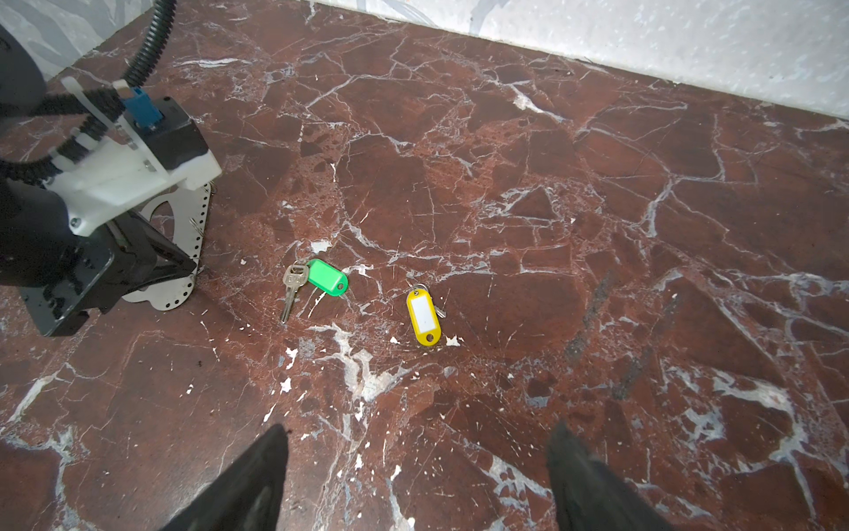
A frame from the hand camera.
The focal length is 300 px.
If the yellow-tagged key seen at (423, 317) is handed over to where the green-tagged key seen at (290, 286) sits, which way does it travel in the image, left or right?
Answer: left
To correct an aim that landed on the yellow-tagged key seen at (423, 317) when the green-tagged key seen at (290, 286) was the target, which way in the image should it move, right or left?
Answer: left
